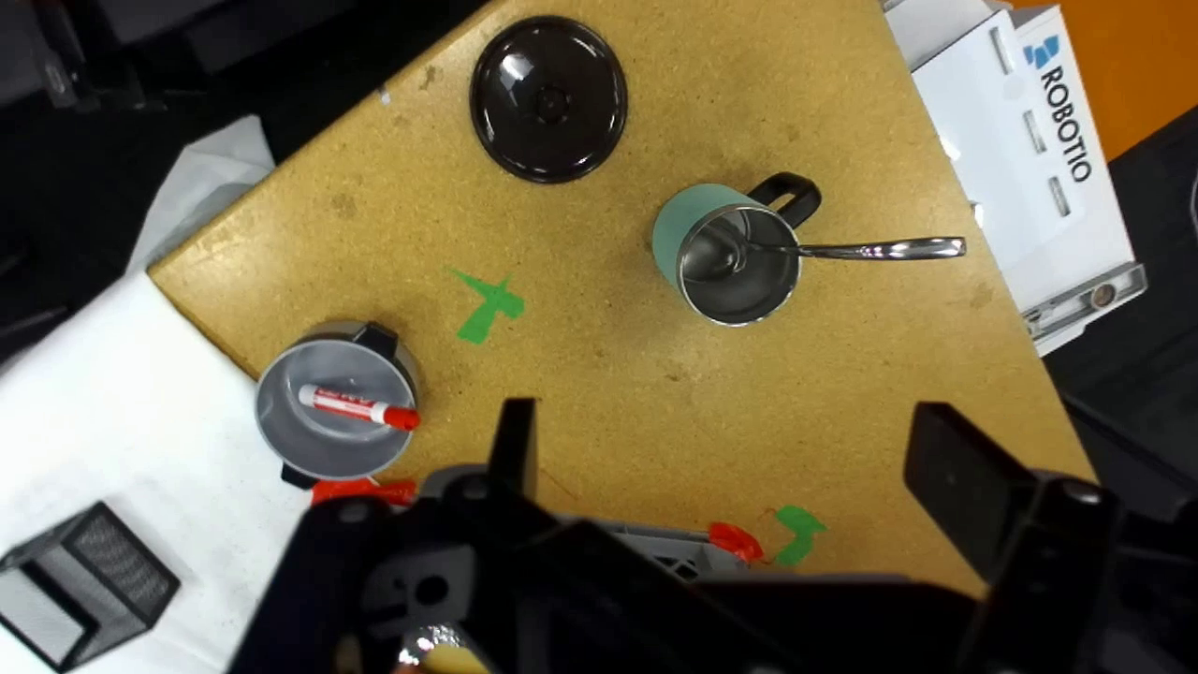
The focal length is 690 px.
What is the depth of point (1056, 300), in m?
0.920
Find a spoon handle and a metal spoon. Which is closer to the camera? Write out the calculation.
Spoon handle: at (946, 246), depth ≈ 40.1 cm
Metal spoon: at (722, 265), depth ≈ 53.5 cm
Depths: 40.1 < 53.5
Closer to the camera: spoon handle
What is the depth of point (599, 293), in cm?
59.7
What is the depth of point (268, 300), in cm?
56.9
